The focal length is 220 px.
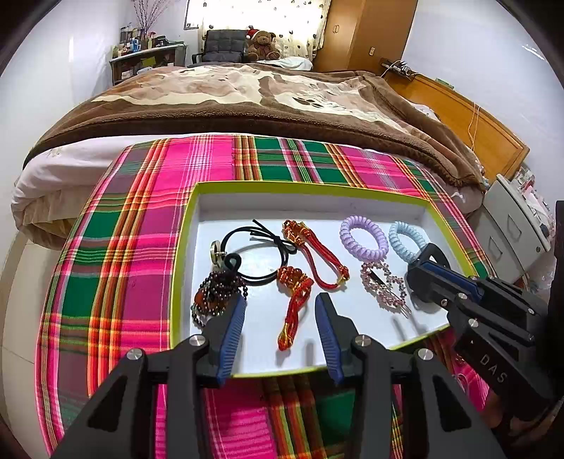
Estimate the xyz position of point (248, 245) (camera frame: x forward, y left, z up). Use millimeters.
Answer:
(178, 25, -2)

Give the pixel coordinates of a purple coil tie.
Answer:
(366, 254)

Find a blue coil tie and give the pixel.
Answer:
[397,240]

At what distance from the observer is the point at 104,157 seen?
1.001 feet

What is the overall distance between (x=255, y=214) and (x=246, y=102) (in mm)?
520

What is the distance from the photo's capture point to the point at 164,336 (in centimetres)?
12.3

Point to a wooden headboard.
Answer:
[482,121]

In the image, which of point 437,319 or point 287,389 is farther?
point 437,319

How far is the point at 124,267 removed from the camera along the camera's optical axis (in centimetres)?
14.6

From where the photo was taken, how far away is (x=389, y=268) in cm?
18.9

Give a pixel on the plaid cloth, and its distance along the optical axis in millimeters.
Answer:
(123,247), 156 millimeters

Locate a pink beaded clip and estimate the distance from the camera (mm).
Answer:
(384, 286), 173 mm

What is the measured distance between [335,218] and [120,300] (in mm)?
209

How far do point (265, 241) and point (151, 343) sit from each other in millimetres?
122

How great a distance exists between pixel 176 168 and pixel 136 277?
5.78 inches

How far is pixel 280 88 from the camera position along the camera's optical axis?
81.9 centimetres

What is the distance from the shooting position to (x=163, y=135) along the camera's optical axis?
36.2cm

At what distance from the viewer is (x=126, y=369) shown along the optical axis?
54 mm

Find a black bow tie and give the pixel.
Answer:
(278,243)

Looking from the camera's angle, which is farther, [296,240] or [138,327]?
[296,240]

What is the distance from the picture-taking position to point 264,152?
278 mm

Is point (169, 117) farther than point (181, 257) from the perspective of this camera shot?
Yes

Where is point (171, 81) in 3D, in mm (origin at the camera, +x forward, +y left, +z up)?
(696, 494, 744)
